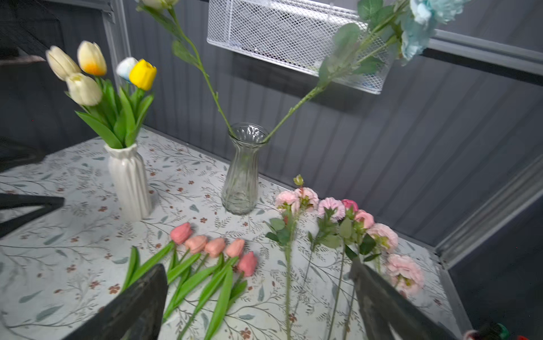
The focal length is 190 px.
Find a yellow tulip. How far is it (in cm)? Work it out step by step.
Location: (144, 71)
Endpoints: (136, 86), (150, 64)
Size in the image = sqrt((150 - 136)**2 + (86 - 64)**2) = 26 px
Real size ~ 4.1 cm
Distance = focal length * real size / size in the image = 190 * 4.1 / 26 = 30.0 cm
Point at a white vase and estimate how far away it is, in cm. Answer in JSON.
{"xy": [127, 168], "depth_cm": 36.5}
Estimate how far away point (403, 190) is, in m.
0.536
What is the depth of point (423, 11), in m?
0.212
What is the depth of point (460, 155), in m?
0.455
